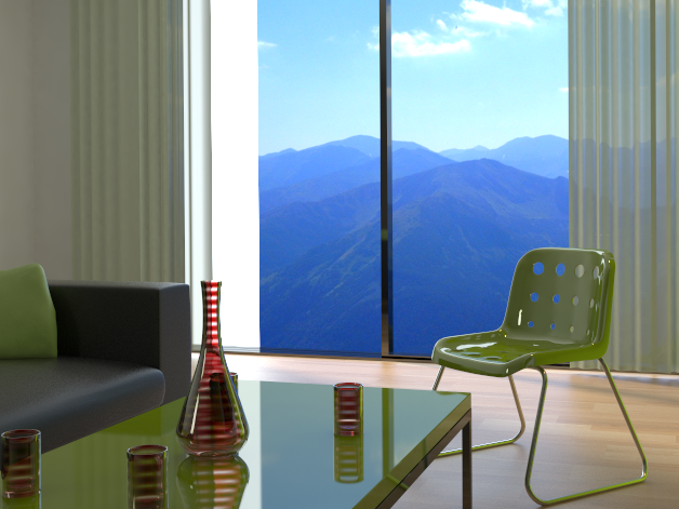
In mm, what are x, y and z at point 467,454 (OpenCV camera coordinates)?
(384, 598, 2902)

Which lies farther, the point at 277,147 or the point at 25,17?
the point at 277,147

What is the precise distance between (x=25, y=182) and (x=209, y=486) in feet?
15.7

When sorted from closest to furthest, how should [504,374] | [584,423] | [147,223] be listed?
[504,374]
[584,423]
[147,223]

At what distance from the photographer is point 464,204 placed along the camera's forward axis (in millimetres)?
11666

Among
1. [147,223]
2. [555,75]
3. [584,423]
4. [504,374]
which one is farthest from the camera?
[555,75]

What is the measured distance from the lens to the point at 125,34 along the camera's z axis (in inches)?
235

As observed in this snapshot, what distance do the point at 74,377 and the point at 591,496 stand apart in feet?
5.54

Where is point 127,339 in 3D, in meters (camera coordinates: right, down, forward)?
(-0.78, 0.31, 3.54)

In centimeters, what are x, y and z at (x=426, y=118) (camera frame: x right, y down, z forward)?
(107, -167, 1171)

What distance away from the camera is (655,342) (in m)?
5.05

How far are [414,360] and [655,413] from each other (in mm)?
1681

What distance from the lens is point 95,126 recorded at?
6065 millimetres

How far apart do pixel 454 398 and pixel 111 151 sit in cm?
382

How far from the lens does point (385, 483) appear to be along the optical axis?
6.66ft

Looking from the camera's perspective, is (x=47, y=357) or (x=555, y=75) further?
(x=555, y=75)

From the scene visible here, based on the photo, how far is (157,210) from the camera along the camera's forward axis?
5.97 m

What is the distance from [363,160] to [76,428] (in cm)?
910

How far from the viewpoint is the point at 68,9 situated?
6.24m

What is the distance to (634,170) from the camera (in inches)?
199

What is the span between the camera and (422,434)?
94.1 inches

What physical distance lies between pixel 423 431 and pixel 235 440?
0.52m
